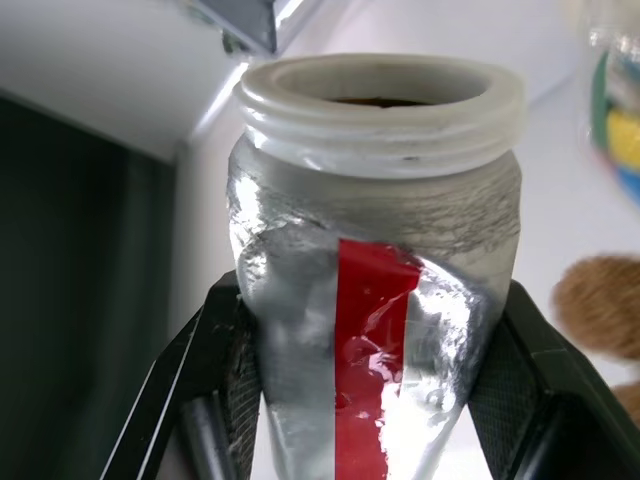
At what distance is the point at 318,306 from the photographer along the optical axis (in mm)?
63

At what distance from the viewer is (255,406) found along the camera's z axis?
0.266ft

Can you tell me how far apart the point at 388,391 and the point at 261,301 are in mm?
28

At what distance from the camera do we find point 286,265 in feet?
0.203

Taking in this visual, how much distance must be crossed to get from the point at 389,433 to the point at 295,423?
0.062 feet

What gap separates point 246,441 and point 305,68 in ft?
0.232

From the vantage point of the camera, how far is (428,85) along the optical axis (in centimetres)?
6.8

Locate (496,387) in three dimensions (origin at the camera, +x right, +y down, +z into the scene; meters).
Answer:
(0.032, 0.027, 0.071)

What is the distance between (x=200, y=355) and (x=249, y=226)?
0.023 metres

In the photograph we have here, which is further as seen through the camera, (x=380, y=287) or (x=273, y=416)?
(x=273, y=416)

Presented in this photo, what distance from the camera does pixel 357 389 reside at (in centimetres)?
7.0

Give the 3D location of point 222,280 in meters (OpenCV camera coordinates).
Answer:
(-0.020, 0.008, 0.080)

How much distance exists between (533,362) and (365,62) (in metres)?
0.057

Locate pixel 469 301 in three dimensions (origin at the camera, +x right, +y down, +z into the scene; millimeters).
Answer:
(24, 10, 62)

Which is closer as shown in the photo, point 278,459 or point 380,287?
point 380,287

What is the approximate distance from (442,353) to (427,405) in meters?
0.013

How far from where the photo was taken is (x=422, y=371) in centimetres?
6.8

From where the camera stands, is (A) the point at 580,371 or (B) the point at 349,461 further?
(B) the point at 349,461

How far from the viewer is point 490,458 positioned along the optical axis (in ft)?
0.241

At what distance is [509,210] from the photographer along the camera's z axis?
0.061 meters

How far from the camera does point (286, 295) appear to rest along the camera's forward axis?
0.210 ft
